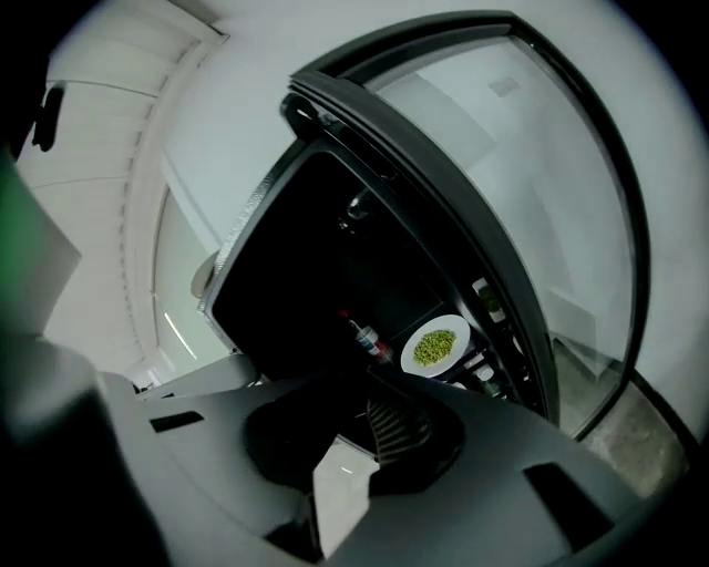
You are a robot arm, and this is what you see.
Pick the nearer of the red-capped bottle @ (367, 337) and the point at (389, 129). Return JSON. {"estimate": "point at (389, 129)"}
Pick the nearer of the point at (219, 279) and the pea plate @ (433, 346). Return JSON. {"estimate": "point at (219, 279)"}
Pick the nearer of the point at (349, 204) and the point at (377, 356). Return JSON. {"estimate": "point at (349, 204)"}
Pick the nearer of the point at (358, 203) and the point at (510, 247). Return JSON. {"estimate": "point at (510, 247)"}
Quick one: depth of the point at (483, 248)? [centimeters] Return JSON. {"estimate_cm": 8.7}
